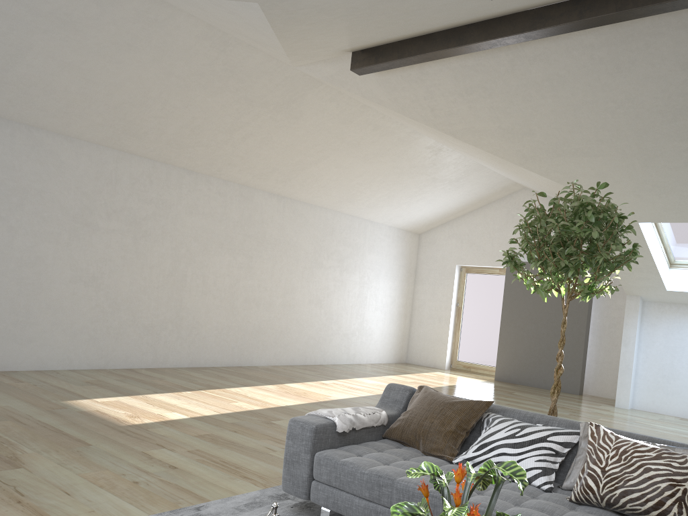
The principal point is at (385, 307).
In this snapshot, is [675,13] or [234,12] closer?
[234,12]

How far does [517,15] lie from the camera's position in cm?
485

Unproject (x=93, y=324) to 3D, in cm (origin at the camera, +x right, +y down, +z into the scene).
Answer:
(-364, 22, 743)

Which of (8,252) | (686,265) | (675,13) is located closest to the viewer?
(675,13)

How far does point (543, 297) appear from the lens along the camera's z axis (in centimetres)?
344

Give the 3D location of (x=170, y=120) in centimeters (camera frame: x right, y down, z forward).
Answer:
(-256, -222, 710)

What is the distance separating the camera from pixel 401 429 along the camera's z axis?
132 inches

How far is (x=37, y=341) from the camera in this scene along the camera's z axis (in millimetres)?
6935

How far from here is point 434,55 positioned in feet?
17.7

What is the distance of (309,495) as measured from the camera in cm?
304

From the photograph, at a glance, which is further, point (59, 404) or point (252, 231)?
point (252, 231)

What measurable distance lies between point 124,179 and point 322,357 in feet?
15.1

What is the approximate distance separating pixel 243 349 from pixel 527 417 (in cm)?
681

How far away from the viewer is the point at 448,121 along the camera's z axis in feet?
21.5

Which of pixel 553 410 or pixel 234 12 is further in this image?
pixel 234 12

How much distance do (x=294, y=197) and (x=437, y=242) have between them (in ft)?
12.3

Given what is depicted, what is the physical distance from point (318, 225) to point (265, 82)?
12.4ft

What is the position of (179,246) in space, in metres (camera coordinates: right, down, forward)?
(-2.86, -0.84, 8.29)

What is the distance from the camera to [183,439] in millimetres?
4545

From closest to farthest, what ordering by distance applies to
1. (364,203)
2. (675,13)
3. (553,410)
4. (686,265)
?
(553,410), (675,13), (686,265), (364,203)

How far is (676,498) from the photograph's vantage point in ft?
7.65

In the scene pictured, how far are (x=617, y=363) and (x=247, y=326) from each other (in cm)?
618

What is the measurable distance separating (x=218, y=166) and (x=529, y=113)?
14.6 feet
